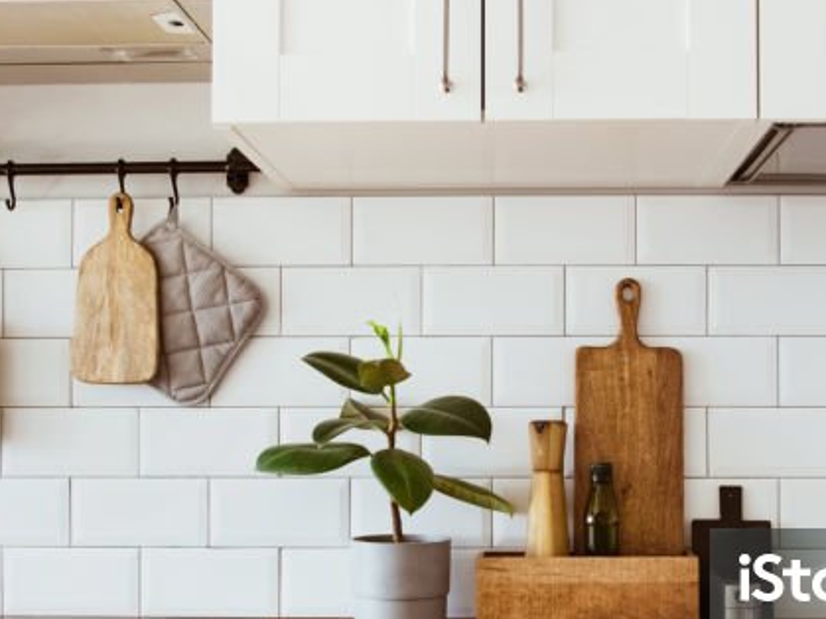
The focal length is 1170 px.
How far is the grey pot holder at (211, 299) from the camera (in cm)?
184.4
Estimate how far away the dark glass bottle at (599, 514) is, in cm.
177.4
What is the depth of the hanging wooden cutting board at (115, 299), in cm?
183.1
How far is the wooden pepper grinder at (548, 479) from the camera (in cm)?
176.0
